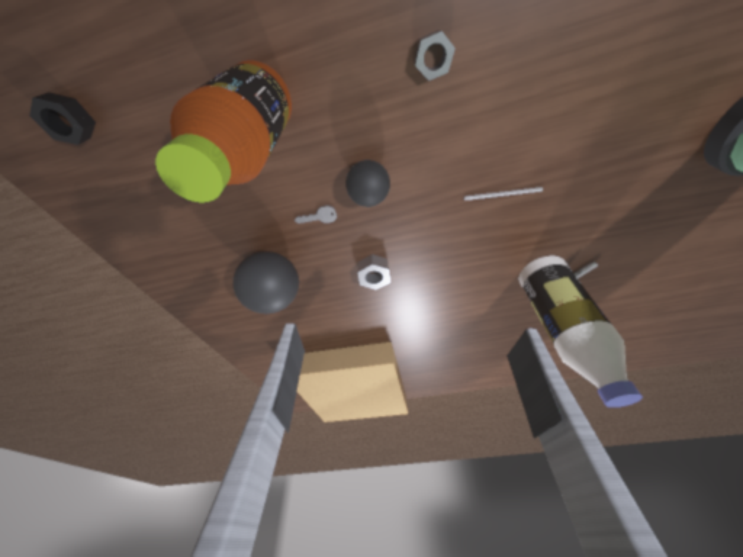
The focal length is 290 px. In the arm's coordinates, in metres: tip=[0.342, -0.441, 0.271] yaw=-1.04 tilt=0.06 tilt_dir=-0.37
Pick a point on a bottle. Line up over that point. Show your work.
Bottle: pixel (224, 131)
Going straight down, the gripper lands at: (382, 154)
Gap right in the picture ≈ -0.092 m
Gap up in the picture ≈ 0.058 m
Picture right, in the arm's axes = (cos(yaw), sin(yaw)) = (cos(-1.04), sin(-1.04)) = (0.506, -0.862)
Picture up, in the arm's axes = (-sin(yaw), cos(yaw)) = (0.862, 0.506)
Move = gap right × picture right + gap up × picture up = -0.092 × (0.506, -0.862) + 0.058 × (0.862, 0.506) = (0.003, 0.109) m
Target = tip + move = (0.342, -0.441) + (0.003, 0.109) = (0.345, -0.332) m
Length of the move = √(0.003² + 0.109²) = 0.109 m
Lined up before moving (within 0.02 m)? 0.109 ≥ 0.02, so no
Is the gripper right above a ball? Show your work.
Ball: pixel (367, 183)
Going straight down, the gripper lands at: (382, 154)
Gap right in the picture ≈ -0.015 m
Gap up in the picture ≈ -0.010 m
Picture right, in the arm's axes = (cos(yaw), sin(yaw)) = (cos(-1.04), sin(-1.04)) = (0.506, -0.862)
Picture up, in the arm's axes = (-sin(yaw), cos(yaw)) = (0.862, 0.506)
Move = gap right × picture right + gap up × picture up = -0.015 × (0.506, -0.862) + (-0.010) × (0.862, 0.506) = (-0.016, 0.008) m
Target = tip + move = (0.342, -0.441) + (-0.016, 0.008) = (0.326, -0.433) m
Length of the move = √((-0.016)² + 0.008²) = 0.018 m
Lined up (within 0.02 m)? 0.018 < 0.02, so yes
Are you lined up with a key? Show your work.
Key: pixel (321, 215)
Going straight down, the gripper lands at: (382, 154)
Gap right in the picture ≈ -0.065 m
Gap up in the picture ≈ -0.066 m
Picture right, in the arm's axes = (cos(yaw), sin(yaw)) = (cos(-1.04), sin(-1.04)) = (0.506, -0.862)
Picture up, in the arm's axes = (-sin(yaw), cos(yaw)) = (0.862, 0.506)
Move = gap right × picture right + gap up × picture up = -0.065 × (0.506, -0.862) + (-0.066) × (0.862, 0.506) = (-0.090, 0.023) m
Target = tip + move = (0.342, -0.441) + (-0.090, 0.023) = (0.252, -0.418) m
Length of the move = √((-0.090)² + 0.023²) = 0.093 m
Lined up (within 0.02 m)? 0.093 ≥ 0.02, so no
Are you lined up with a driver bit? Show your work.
Driver bit: pixel (504, 193)
Going straight down, the gripper lands at: (382, 154)
Gap right in the picture ≈ 0.130 m
Gap up in the picture ≈ -0.041 m
Picture right, in the arm's axes = (cos(yaw), sin(yaw)) = (cos(-1.04), sin(-1.04)) = (0.506, -0.862)
Picture up, in the arm's axes = (-sin(yaw), cos(yaw)) = (0.862, 0.506)
Move = gap right × picture right + gap up × picture up = 0.130 × (0.506, -0.862) + (-0.041) × (0.862, 0.506) = (0.030, -0.133) m
Target = tip + move = (0.342, -0.441) + (0.030, -0.133) = (0.372, -0.574) m
Length of the move = √(0.030² + (-0.133)²) = 0.136 m
Lined up (within 0.02 m)? 0.136 ≥ 0.02, so no
